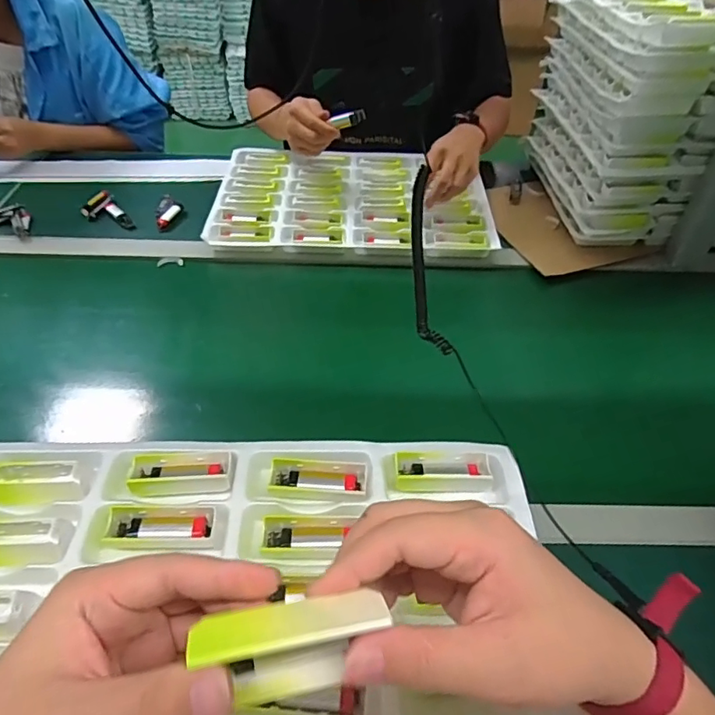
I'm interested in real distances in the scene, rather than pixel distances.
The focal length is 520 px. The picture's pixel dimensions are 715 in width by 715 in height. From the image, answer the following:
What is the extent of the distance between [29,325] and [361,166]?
2.036ft

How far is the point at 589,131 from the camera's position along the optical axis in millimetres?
796

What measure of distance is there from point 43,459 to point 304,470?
8.60 inches

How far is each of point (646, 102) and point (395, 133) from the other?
1.476ft

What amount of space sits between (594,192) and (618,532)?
0.513 m

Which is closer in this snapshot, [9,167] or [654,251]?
[654,251]

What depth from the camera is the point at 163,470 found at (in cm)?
43.2

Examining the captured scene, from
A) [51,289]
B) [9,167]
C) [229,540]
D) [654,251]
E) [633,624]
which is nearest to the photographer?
[633,624]

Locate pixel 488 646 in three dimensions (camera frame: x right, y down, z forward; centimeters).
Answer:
(5.1, 11.3, 20.5)

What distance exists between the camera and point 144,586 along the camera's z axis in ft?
0.714

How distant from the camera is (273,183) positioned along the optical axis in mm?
936

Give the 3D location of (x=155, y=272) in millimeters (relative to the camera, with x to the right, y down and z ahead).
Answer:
(-307, -129, 795)

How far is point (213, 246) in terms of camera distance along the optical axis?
2.680 ft

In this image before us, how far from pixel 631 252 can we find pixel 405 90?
0.485 metres

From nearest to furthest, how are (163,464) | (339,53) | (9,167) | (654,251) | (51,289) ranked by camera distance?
(163,464)
(51,289)
(654,251)
(339,53)
(9,167)

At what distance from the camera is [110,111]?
105.7 centimetres

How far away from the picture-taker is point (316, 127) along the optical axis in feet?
2.681

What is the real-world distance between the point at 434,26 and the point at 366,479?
0.827 metres

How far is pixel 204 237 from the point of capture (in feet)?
2.688

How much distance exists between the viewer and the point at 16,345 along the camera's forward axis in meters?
0.689

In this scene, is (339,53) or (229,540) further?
(339,53)

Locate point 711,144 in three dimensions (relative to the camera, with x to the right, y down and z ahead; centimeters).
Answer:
(49.5, -29.8, 73.2)

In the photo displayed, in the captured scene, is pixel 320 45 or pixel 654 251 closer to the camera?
pixel 654 251
